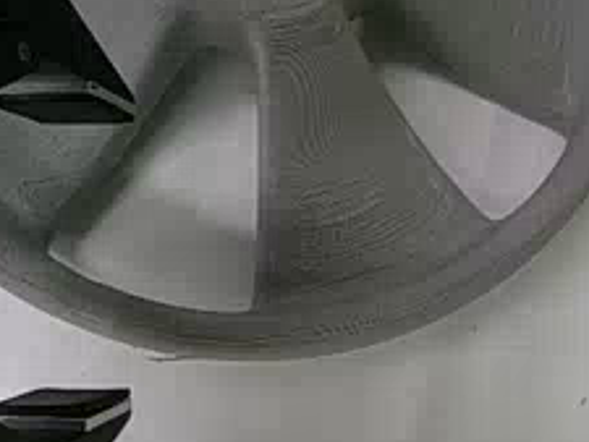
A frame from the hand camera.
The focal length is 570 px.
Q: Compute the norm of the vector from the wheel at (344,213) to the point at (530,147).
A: 8.8 cm
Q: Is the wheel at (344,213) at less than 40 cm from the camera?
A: Yes
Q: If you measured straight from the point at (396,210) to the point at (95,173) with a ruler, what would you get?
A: 11.4 cm
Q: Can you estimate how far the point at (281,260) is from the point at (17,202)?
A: 9.3 cm
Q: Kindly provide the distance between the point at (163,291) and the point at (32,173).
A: 6.1 cm
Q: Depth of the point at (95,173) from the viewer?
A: 22.7 cm
